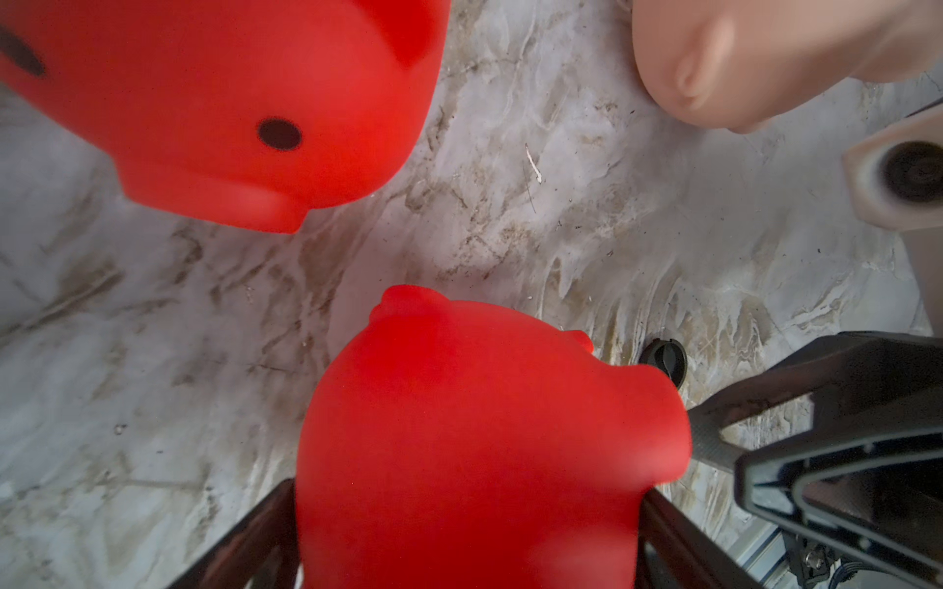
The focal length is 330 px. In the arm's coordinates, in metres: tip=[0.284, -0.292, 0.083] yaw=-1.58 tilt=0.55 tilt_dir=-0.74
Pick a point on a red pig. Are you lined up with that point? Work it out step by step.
Red pig: at (253, 109)
Spot straight below the gripper: (466, 493)
Error right in the image ≈ -0.046 m
Error up in the image ≈ 0.087 m
Image right, in the arm's axes = (cos(yaw), sin(yaw)) = (cos(-1.58), sin(-1.58)) = (-0.009, -1.000)
Image up, in the arm's axes = (-sin(yaw), cos(yaw)) = (1.000, -0.009)
Move = error right · image right + error up · image up = -0.046 · (-0.009, -1.000) + 0.087 · (1.000, -0.009) = (0.087, 0.045) m
Target = tip + move = (0.284, -0.292) + (0.087, 0.045) = (0.371, -0.247) m
Distance to move = √(0.087² + 0.045²) = 0.098 m
Lined up (within 0.02 m)? 0.098 ≥ 0.02, so no
